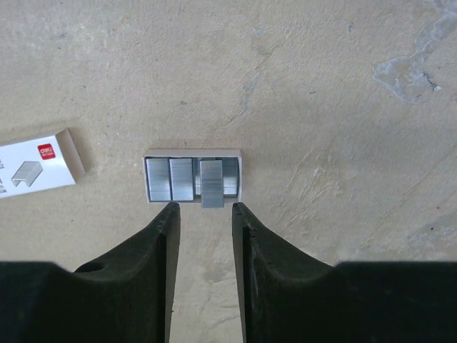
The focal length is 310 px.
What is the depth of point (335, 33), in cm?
15.4
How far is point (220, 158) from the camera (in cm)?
17.3
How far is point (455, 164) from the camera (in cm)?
17.8
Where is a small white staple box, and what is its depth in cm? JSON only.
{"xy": [36, 164], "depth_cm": 17.4}
